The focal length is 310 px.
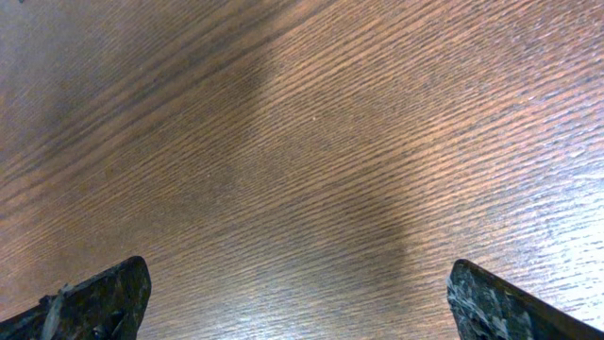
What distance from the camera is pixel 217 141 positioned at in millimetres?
156

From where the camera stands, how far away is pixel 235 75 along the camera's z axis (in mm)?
150

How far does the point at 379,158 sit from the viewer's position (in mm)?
127

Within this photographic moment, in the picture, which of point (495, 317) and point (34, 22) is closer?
point (495, 317)

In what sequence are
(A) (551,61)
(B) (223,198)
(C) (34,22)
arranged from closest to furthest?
(A) (551,61), (B) (223,198), (C) (34,22)

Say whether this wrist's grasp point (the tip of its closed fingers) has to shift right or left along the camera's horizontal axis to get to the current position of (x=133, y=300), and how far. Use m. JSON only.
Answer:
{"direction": "left", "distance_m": 0.047}

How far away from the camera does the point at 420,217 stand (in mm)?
122

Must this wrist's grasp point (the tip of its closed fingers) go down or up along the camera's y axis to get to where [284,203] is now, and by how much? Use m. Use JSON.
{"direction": "up", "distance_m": 0.019}

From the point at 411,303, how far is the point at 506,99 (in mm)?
87

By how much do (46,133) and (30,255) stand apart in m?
0.089

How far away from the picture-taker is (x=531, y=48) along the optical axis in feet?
0.349

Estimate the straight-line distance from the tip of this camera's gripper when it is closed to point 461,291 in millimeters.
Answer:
48

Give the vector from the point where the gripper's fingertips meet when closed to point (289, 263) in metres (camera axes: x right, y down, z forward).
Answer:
(-0.005, 0.010, 0.049)

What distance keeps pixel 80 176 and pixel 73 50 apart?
0.080 meters

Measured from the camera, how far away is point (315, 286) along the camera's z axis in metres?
0.140

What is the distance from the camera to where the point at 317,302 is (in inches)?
5.50

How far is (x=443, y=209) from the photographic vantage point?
119 mm

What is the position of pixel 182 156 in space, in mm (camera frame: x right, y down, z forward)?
(-63, -7, 164)

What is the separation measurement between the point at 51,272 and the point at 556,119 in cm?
29.4

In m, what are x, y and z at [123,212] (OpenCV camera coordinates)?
(-0.105, 0.026, 0.182)

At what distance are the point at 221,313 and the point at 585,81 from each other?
0.595 ft

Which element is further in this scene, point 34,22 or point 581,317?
point 34,22

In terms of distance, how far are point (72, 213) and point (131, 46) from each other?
11.6 centimetres

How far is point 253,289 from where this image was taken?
0.152 metres

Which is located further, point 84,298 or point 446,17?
point 446,17

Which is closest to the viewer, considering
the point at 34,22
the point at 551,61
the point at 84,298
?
the point at 84,298

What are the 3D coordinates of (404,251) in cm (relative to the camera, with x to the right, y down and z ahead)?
(4.3, 3.4, 12.5)
